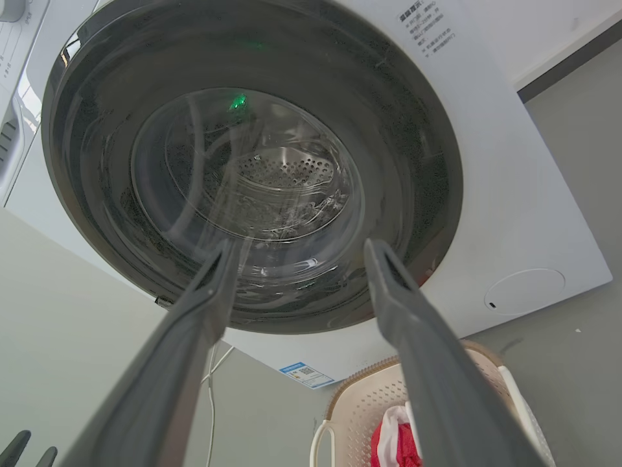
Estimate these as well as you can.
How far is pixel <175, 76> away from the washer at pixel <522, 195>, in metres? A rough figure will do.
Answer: about 0.41 m
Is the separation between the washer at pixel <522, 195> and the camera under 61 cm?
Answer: yes
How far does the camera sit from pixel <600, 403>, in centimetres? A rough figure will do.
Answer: about 43 cm
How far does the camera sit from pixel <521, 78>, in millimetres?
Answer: about 838 mm
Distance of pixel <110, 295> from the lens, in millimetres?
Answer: about 1111 mm
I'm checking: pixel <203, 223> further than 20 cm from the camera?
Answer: yes
